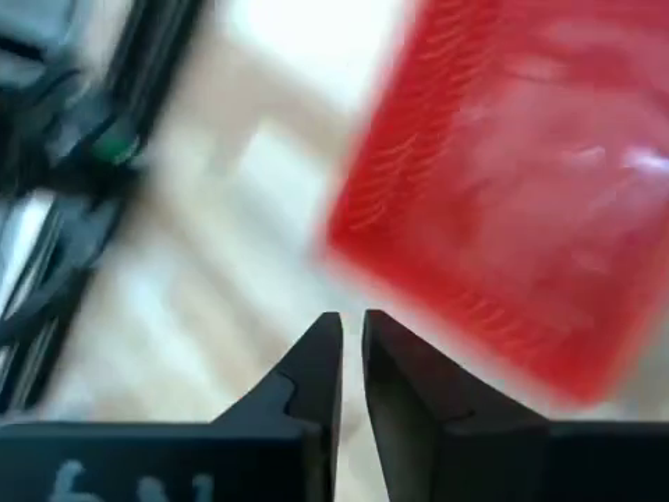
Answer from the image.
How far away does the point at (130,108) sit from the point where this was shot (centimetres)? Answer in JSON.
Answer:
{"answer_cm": 39.8}
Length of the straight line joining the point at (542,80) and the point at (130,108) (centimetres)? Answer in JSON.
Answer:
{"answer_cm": 33.7}
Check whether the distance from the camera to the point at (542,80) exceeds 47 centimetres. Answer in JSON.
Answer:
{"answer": false}
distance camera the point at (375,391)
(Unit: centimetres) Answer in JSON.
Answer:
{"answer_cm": 9.7}
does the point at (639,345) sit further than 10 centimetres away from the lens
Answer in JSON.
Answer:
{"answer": true}
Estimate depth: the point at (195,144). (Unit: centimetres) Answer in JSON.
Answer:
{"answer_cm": 39.3}
